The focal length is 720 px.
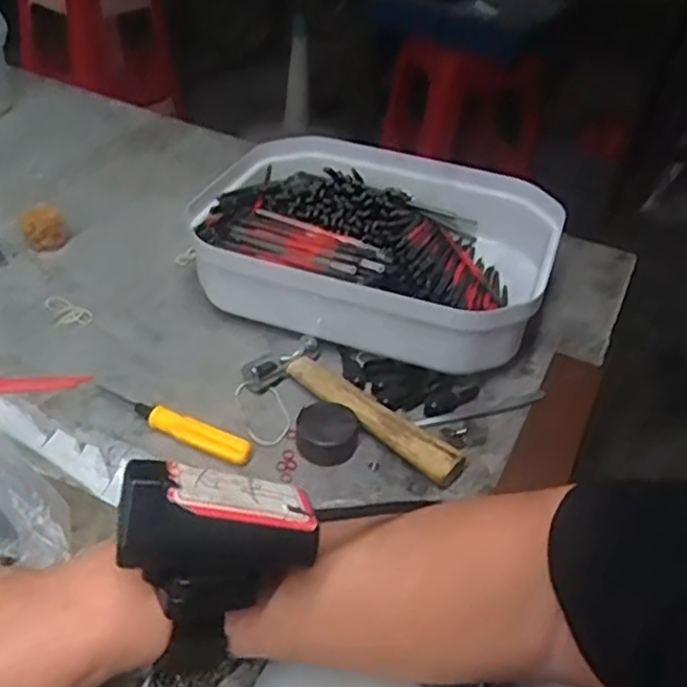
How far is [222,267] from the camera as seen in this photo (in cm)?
51.8

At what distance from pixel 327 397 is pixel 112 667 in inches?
9.66

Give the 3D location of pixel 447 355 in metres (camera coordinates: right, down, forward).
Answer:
(0.072, 0.008, 0.492)

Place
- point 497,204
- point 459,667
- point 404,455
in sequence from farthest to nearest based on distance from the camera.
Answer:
1. point 497,204
2. point 404,455
3. point 459,667

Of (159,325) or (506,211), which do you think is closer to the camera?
(159,325)

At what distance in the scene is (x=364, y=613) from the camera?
27.9 cm

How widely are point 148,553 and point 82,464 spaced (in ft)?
0.698

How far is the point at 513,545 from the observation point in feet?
0.949

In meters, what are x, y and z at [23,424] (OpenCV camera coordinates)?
(-0.202, 0.051, 0.453)

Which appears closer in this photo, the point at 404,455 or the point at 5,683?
the point at 5,683

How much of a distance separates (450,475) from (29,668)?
0.257m

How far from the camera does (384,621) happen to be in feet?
0.918

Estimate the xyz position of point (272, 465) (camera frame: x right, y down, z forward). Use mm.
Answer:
(-44, 75, 441)

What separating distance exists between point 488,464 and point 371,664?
19.0cm

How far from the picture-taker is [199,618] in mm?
257

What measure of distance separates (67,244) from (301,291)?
25.1cm

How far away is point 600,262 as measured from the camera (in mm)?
648

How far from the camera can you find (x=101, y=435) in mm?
454

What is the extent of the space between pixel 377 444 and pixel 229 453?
0.096 m

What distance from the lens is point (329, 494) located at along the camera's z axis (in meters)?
0.425

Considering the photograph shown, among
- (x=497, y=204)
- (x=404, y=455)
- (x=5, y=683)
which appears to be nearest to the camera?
(x=5, y=683)

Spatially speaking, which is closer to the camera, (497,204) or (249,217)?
(249,217)

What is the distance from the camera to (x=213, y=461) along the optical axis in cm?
44.6
